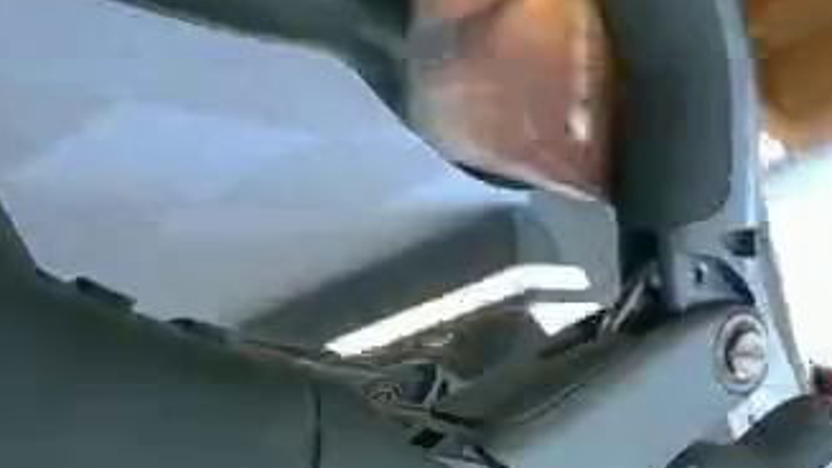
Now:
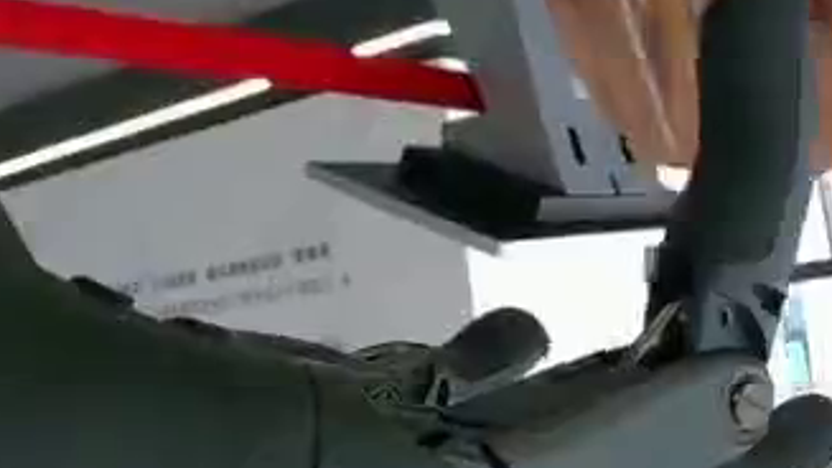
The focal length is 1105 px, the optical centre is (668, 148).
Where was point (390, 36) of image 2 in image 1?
[481, 289]
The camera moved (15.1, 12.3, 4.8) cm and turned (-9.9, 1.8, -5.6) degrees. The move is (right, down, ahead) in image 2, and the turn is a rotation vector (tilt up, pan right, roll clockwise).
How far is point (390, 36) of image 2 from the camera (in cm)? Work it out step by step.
Same point in image 1: (481, 289)
Lens distortion: small
With the camera's turn undone = (481, 289) rotated by (9.9, -1.8, 5.6) degrees = (443, 77)
Shift in x = 443 - 390 = 53 px
Pixels from centre = 443 - 668 = -225 px
Depth = (focal length · move right - pixels from centre · move ahead) / shift = (1105 · 15.1 - (-225) · 4.8) / 53 = (16685.5 - (-1080)) / 53 = 17765.5 / 53 = 335.2 cm
